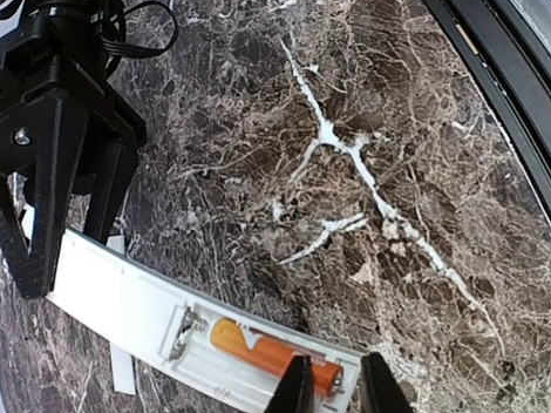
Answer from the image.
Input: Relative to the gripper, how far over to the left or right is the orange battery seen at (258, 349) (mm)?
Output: Roughly 23 mm left.
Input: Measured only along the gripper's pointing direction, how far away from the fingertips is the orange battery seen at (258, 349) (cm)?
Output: Still 1.4 cm.
